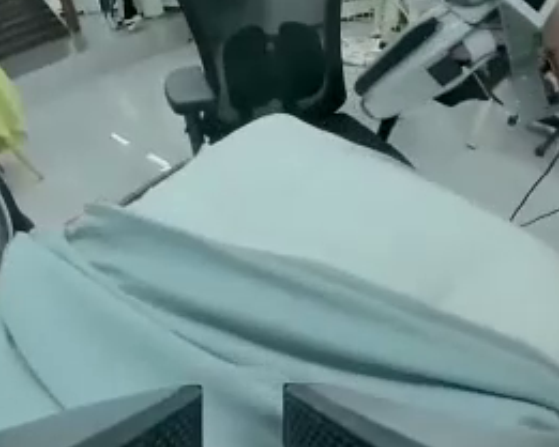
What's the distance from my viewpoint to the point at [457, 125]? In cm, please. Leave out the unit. 200.5
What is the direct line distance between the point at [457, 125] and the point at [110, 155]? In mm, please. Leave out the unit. 2250
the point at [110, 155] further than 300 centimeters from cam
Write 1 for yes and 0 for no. 0
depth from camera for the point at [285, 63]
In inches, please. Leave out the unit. 36.4
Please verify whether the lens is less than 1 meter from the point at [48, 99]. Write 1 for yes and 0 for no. 0
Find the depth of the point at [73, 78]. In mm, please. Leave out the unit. 2815
